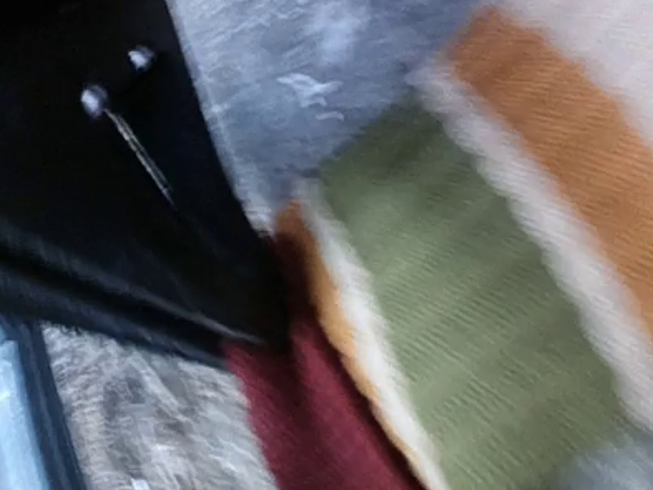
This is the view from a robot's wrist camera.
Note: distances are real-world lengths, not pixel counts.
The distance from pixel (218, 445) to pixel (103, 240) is 9 cm.
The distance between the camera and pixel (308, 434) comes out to 11 cm.
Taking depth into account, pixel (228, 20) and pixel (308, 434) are 12 cm apart.
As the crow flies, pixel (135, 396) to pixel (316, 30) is 13 cm.
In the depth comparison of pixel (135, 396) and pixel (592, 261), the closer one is pixel (592, 261).
